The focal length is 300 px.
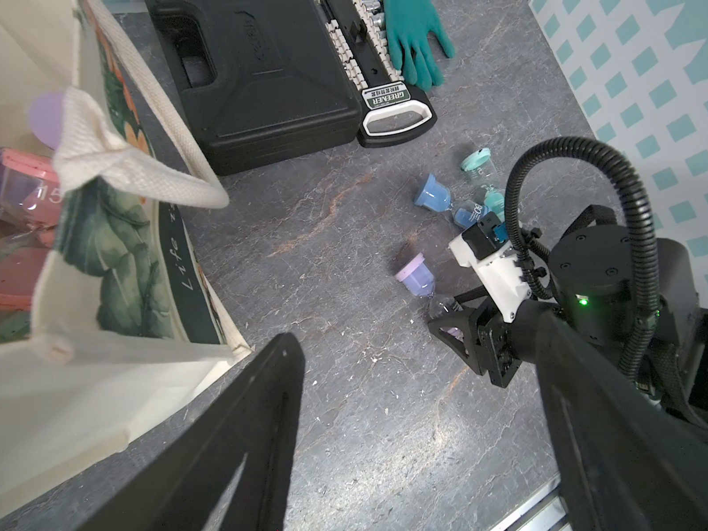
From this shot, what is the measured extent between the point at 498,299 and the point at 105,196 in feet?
0.880

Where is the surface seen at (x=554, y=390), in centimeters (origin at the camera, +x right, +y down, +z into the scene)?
(5.8, 3.4, 8.1)

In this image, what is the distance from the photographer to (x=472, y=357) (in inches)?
11.48

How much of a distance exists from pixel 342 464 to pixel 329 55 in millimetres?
444

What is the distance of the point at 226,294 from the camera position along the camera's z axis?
1.147ft

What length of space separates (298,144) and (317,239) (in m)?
0.110

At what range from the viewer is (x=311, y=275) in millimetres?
384

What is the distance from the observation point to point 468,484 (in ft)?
1.156

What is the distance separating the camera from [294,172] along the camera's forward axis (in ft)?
1.305

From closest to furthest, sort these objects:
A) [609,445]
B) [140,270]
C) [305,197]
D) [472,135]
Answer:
[609,445]
[140,270]
[305,197]
[472,135]

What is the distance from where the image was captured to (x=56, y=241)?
10.2 centimetres

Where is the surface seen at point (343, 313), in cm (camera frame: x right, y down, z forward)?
(-1.2, 5.6, 38.1)

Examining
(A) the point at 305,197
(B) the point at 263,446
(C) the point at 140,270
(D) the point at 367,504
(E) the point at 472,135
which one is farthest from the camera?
(E) the point at 472,135

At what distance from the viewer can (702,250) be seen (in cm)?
45.6

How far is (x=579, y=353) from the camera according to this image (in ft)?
0.232

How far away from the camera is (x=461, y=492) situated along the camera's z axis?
347mm

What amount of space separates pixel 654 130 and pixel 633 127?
31mm

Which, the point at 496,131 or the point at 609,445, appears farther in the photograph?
the point at 496,131

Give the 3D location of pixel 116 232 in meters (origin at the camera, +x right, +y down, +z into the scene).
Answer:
(-0.103, -0.014, 0.138)

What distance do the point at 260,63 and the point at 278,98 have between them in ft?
0.148

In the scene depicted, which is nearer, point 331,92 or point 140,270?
point 140,270

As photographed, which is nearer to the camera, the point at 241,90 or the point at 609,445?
the point at 609,445

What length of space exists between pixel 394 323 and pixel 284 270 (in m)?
0.155
